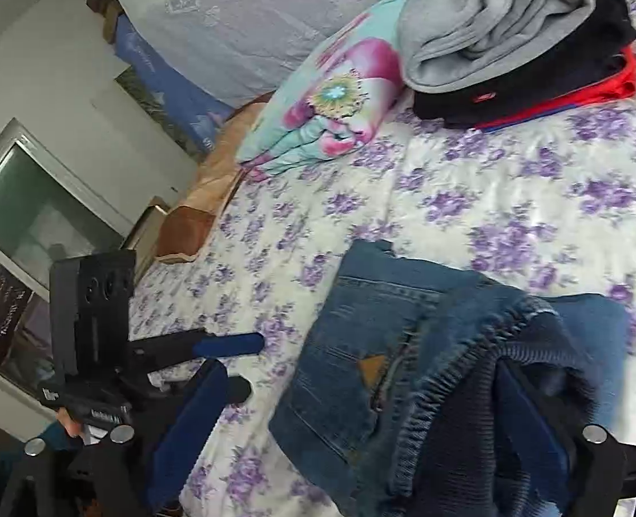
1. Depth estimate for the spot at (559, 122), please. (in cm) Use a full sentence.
The spot at (559, 122) sits 27.4 centimetres from the camera.
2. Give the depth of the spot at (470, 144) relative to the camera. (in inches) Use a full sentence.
The depth of the spot at (470, 144) is 14.2 inches.
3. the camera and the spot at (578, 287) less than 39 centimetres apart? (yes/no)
yes
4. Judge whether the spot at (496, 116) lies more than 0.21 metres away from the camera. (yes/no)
yes
